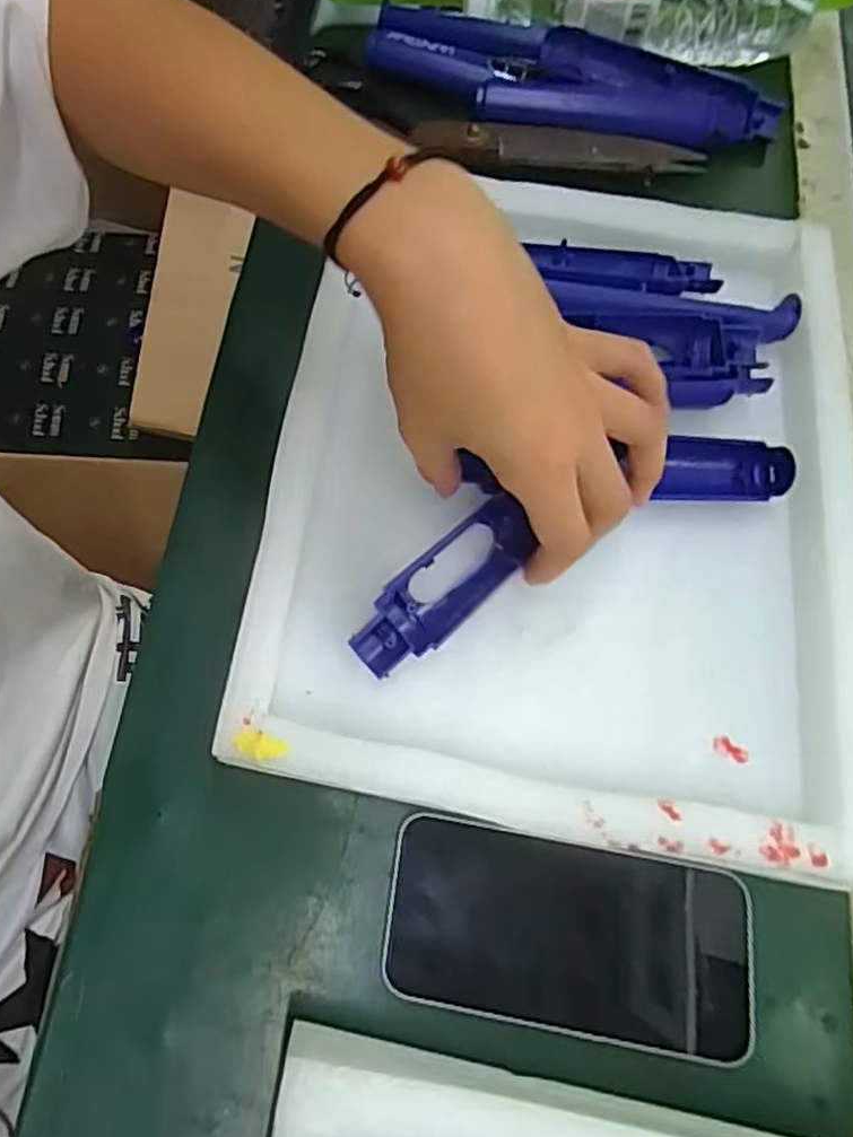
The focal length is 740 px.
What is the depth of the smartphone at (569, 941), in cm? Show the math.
Edges: (390, 904), (751, 976)
Real span across the view ~ 16.4 cm
Apparent span = sqrt((751 - 390)**2 + (976 - 904)**2) = 368 px
Depth = focal length * real span / apparent span = 740 * 16.4 / 368 = 33.0 cm
